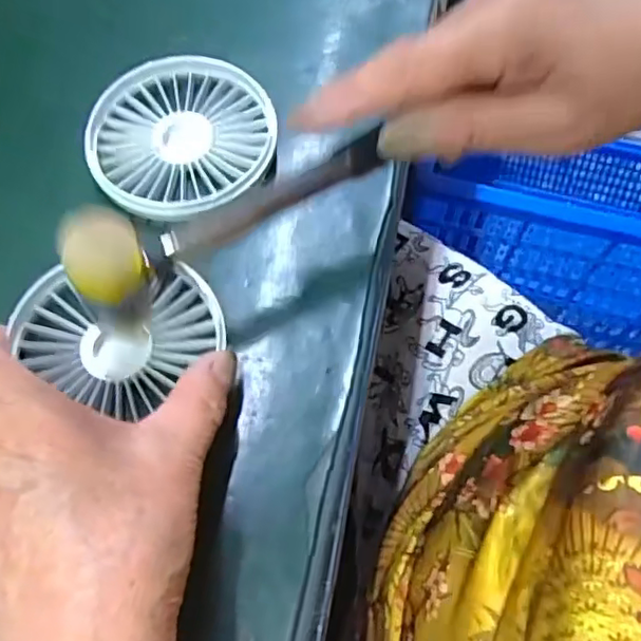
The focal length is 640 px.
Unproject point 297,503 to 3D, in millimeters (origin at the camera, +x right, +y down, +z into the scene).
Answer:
(-9, 71, 245)

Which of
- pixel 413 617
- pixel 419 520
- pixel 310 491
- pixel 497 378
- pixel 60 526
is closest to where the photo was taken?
pixel 60 526

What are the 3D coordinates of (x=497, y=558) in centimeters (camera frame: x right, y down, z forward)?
(7.1, 9.6, 25.8)

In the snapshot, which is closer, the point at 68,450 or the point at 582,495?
the point at 68,450

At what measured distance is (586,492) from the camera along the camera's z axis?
8.46 inches

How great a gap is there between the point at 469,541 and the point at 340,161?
0.553 feet

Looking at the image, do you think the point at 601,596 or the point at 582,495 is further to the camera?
the point at 582,495

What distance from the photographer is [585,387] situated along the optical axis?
12.09 inches

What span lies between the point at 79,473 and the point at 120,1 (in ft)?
0.914

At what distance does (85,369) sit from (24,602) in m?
0.104

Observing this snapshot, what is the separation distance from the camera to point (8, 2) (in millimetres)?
351

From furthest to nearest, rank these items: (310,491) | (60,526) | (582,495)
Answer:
(310,491) > (582,495) > (60,526)

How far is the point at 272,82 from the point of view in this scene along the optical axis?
0.326m

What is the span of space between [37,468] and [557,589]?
0.164 meters

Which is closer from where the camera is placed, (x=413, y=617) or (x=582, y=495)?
(x=582, y=495)

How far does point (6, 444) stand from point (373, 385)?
302 mm

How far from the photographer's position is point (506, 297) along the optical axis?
45.6cm

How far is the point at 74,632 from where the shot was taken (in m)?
0.161

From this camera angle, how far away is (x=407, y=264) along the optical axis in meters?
0.469

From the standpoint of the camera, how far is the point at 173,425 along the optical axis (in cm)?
21.3

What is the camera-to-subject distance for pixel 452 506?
0.299m

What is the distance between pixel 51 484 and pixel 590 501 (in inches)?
6.65

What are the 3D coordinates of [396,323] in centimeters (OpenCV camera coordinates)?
(5.3, 0.3, 45.6)
